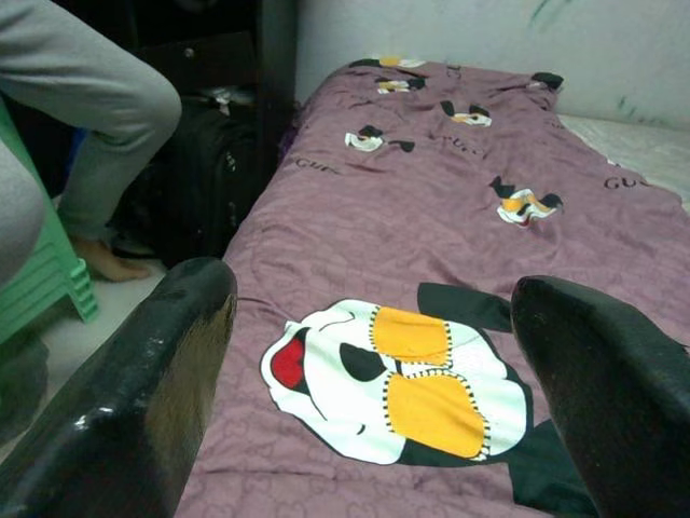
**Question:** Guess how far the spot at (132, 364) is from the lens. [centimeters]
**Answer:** 6.0 cm

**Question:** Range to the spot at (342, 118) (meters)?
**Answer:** 0.904 m

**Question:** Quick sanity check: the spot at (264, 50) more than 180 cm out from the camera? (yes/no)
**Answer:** No

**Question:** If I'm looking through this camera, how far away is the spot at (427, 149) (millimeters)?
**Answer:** 794 mm

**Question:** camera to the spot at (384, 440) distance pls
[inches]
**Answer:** 10.6 in

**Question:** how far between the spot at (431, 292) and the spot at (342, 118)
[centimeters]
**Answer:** 58.7 cm

